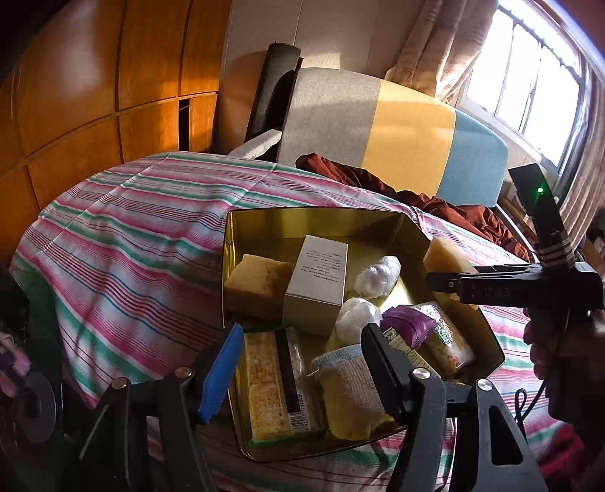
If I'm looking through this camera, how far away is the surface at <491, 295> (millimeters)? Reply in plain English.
The depth of the surface at <491, 295> is 117 millimeters.
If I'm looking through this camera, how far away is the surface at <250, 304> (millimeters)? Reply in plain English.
The depth of the surface at <250, 304> is 215 millimeters.
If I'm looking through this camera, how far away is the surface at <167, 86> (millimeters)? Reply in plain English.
The depth of the surface at <167, 86> is 640 millimeters.
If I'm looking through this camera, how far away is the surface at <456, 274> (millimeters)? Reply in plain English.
The depth of the surface at <456, 274> is 170 millimeters.
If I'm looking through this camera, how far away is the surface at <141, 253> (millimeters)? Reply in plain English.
The depth of the surface at <141, 253> is 272 millimeters.
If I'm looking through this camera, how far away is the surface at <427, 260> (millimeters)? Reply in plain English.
The depth of the surface at <427, 260> is 213 millimeters.
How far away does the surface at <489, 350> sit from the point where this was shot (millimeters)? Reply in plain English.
The estimated depth of the surface at <489, 350> from the camera is 188 millimeters.
